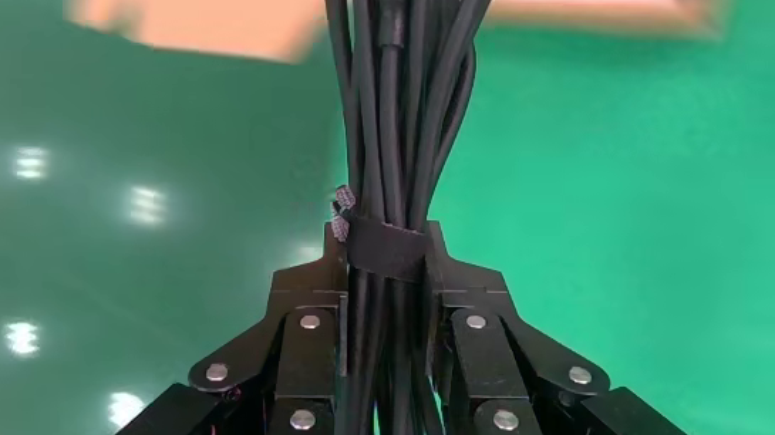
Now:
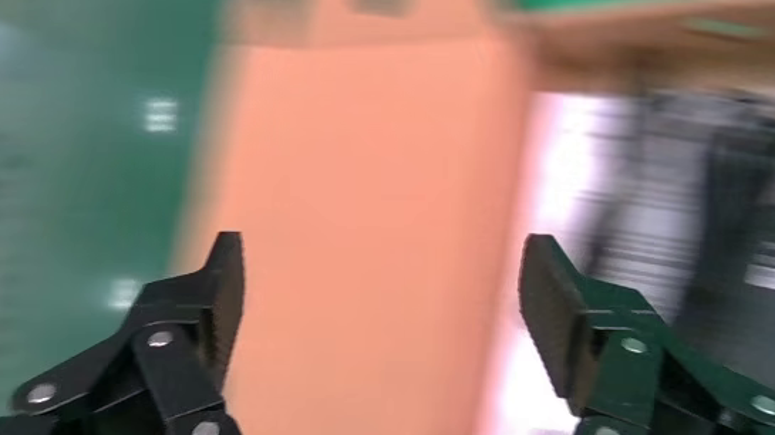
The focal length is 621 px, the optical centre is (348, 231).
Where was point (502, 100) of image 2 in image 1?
out of view
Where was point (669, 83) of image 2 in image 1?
out of view
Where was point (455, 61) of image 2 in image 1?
out of view
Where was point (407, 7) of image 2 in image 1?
out of view
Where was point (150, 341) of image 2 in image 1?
on the gripper
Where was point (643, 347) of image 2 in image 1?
on the gripper
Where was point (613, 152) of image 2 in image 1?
out of view
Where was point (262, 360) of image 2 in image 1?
out of view
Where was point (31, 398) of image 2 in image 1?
on the gripper
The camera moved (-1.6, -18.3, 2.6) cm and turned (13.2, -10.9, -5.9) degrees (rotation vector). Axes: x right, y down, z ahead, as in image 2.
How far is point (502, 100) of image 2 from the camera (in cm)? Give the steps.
Match in image 1: out of view, so can't triangulate
Depth by eye ~ 37.8 cm
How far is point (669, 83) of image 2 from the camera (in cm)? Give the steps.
Match in image 1: out of view, so can't triangulate
Depth by eye ~ 31.8 cm
